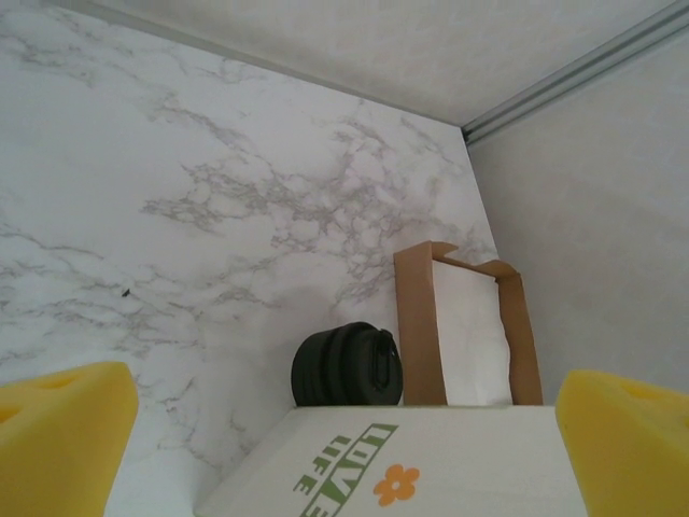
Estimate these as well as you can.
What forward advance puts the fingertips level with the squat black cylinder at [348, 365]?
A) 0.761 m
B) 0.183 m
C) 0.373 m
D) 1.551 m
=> B
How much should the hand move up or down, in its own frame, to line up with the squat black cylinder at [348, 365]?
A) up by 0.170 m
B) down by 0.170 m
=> B
